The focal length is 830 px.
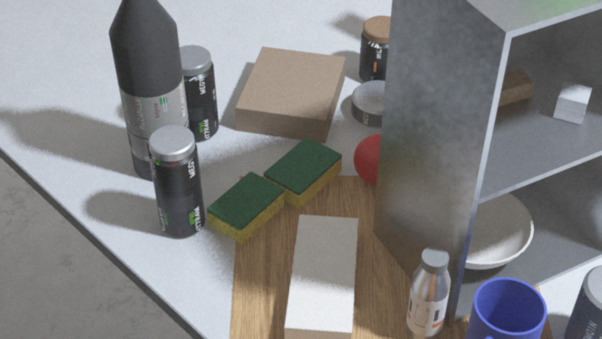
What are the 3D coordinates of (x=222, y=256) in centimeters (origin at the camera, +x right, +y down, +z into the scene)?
(-10.4, 11.5, 110.1)

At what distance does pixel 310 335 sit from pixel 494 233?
0.302m

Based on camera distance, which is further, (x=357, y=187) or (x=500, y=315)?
(x=357, y=187)

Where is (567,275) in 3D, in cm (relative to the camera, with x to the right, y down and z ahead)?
(34.5, 13.7, 107.6)

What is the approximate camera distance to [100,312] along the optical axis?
6.853 feet

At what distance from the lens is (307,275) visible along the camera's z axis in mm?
1032

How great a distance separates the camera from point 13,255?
7.304 feet

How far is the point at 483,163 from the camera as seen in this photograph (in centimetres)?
83.4

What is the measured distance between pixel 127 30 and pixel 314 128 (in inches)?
13.20

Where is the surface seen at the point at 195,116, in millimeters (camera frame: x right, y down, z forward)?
(-155, -78, 1230)

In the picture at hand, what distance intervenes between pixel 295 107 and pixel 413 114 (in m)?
0.359

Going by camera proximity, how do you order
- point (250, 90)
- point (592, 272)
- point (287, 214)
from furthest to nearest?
point (250, 90), point (287, 214), point (592, 272)

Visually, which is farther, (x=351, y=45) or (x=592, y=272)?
(x=351, y=45)

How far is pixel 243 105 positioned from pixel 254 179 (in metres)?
0.151

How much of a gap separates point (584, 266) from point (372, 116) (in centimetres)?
38.1

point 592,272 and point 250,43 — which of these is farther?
point 250,43

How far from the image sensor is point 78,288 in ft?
7.039

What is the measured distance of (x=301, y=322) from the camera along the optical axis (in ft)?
3.214

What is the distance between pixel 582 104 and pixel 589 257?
0.246m

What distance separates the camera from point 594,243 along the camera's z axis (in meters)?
1.107

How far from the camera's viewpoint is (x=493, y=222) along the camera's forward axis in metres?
1.120

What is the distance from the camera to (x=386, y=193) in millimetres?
1053

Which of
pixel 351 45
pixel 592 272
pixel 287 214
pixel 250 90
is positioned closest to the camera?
pixel 592 272
